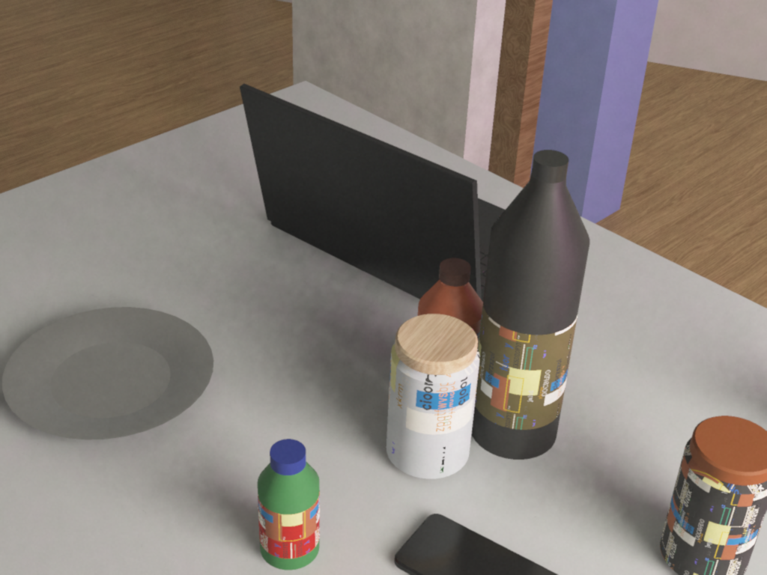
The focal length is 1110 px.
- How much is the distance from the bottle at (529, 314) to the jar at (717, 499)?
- Somewhere around 0.22 m.
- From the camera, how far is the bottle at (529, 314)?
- That's 0.98 m.
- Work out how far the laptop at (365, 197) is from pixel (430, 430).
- Roughly 0.33 m in a straight line.
